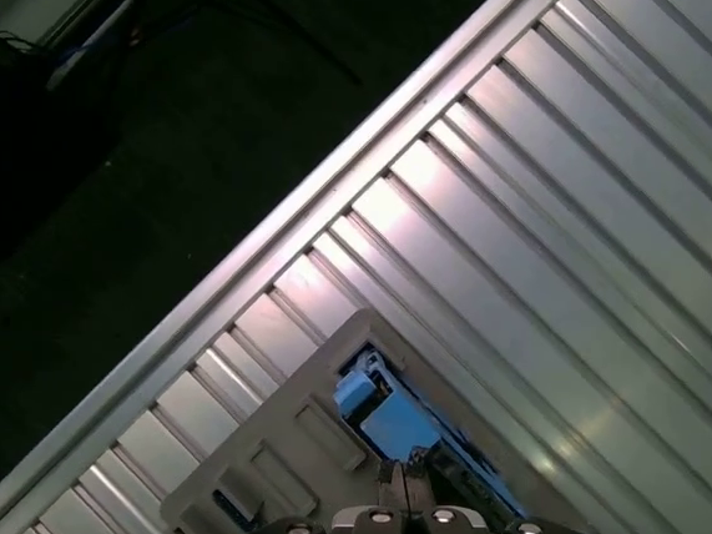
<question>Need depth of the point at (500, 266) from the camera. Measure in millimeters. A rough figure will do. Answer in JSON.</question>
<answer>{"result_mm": 354}</answer>
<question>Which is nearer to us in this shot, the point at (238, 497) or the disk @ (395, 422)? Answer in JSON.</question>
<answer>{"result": "disk @ (395, 422)"}</answer>
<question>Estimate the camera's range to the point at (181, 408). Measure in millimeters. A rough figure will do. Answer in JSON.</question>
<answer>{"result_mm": 355}</answer>
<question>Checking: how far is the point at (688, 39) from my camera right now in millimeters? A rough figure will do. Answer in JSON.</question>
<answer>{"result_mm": 356}</answer>
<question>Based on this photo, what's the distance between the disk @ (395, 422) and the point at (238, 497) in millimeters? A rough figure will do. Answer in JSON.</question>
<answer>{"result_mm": 182}</answer>
